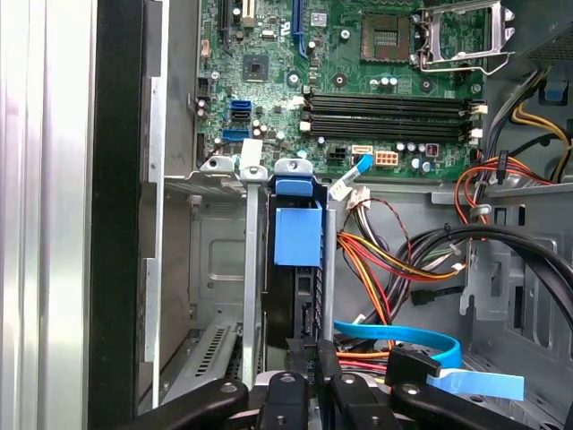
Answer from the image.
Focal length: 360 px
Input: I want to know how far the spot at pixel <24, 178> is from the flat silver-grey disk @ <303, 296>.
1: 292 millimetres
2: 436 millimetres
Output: 1
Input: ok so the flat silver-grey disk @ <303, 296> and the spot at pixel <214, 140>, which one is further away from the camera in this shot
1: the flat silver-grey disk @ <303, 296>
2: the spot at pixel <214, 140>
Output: 2
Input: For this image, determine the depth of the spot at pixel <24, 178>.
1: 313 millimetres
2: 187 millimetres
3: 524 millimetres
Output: 1
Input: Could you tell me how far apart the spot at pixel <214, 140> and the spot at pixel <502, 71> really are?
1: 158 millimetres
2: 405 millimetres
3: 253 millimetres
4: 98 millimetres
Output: 3
